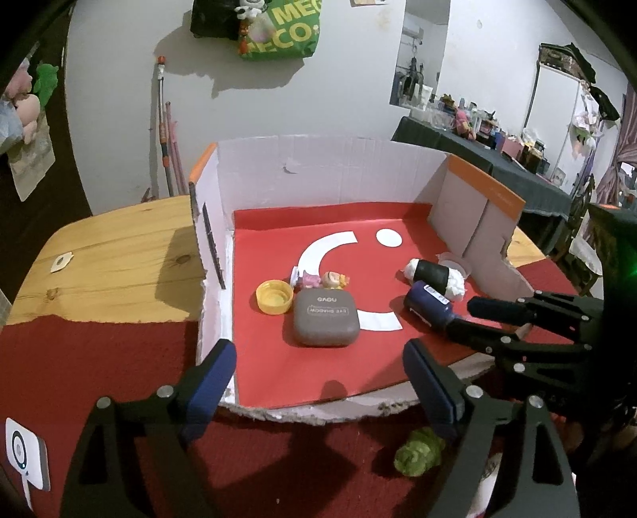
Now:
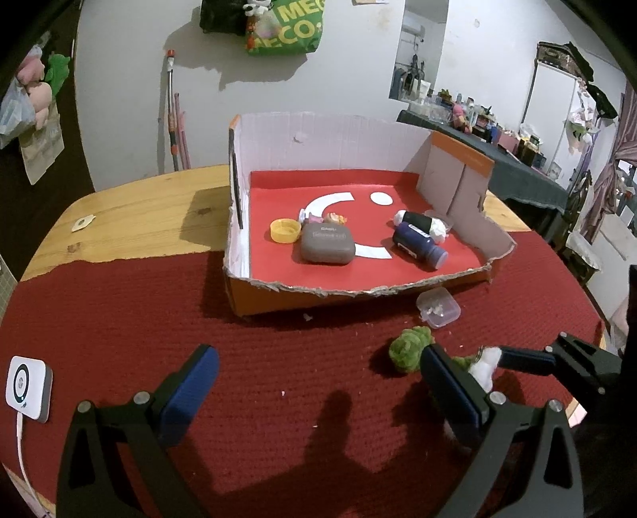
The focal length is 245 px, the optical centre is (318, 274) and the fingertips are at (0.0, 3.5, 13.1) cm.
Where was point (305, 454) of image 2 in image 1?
out of view
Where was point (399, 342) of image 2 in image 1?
[405, 452]
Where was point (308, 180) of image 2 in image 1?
[303, 218]
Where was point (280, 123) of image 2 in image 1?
[266, 148]
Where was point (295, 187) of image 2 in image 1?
[288, 226]
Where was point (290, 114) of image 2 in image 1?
[279, 137]
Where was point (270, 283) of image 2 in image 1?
[254, 410]
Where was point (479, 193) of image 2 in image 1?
[504, 237]
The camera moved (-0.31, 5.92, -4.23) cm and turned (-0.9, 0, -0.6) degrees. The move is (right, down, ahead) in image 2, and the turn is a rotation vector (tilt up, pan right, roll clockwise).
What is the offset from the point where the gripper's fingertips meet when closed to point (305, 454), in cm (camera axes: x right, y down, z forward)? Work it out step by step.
In image 1: out of view, so can't triangulate
Depth ≈ 11.7 cm
Right of the camera ≈ -0.8 cm
Down from the camera ≈ 10.7 cm
Offset = (right, down, depth) - fingertips = (-0.8, 10.7, 11.7) - (0.0, 3.5, 13.1) = (-0.8, 7.2, -1.4) cm
Would closing now pinch that exact spot? no
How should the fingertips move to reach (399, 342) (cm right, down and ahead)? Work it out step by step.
In image 1: (405, 452)
Lens distortion: too large to triangulate
Depth ≈ 15.3 cm
Right of the camera ≈ 5.3 cm
Down from the camera ≈ 4.5 cm
Offset = (right, down, depth) - fingertips = (5.3, 4.5, 15.3) - (0.0, 3.5, 13.1) = (5.3, 1.0, 2.2) cm
Would closing now pinch that exact spot? no
